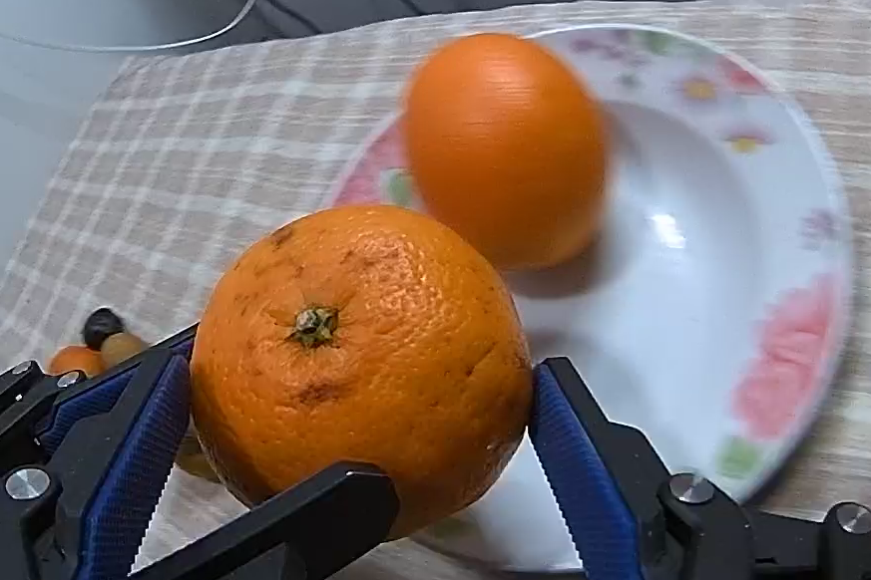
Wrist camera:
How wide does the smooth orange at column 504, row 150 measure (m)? The true width of the smooth orange at column 504, row 150 is 0.060 metres.
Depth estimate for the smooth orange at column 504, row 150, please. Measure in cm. The smooth orange at column 504, row 150 appears at a camera distance of 16.3 centimetres.
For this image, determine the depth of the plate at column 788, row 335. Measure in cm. The plate at column 788, row 335 appears at a camera distance of 12.7 centimetres.
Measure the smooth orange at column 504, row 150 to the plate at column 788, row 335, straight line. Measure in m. From the smooth orange at column 504, row 150 to the plate at column 788, row 335 it is 0.094 metres.
